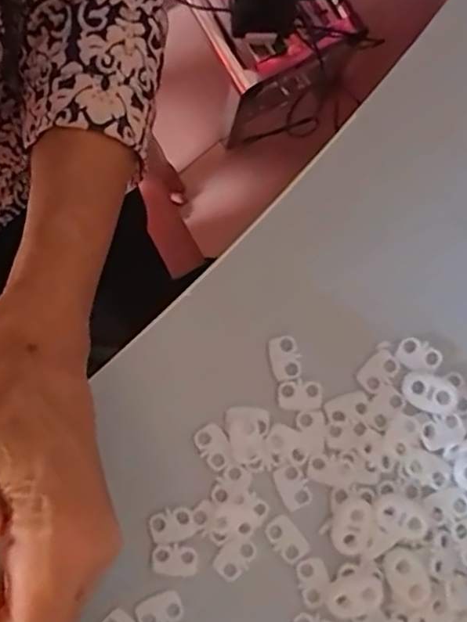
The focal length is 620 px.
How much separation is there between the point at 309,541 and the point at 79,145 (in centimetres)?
19.1

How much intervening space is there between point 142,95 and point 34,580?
21.2 cm

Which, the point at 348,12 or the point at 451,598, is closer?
the point at 451,598

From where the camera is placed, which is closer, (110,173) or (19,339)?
(19,339)

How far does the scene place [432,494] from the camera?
26.1 centimetres

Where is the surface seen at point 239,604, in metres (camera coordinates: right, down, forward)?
(0.002, 0.116, 0.254)

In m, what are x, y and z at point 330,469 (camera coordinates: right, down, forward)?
(0.039, 0.064, 0.259)

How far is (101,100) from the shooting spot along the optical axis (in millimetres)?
273

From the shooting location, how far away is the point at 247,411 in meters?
0.259

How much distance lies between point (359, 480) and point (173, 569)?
0.083 meters

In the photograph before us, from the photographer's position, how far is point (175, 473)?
25.7cm

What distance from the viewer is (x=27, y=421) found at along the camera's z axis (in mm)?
197

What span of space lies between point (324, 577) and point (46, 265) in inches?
6.51

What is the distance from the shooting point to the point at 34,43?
0.296 m

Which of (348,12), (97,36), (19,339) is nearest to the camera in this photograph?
(19,339)

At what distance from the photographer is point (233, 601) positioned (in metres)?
0.254

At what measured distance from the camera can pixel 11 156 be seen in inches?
14.46

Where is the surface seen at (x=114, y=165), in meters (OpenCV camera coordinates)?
(-0.053, -0.065, 0.271)

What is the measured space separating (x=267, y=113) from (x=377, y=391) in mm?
875

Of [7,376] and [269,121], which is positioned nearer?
[7,376]

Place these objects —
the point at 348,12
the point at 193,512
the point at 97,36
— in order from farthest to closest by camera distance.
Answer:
the point at 348,12
the point at 97,36
the point at 193,512

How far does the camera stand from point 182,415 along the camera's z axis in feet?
0.850

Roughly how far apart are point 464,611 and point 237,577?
8.9cm
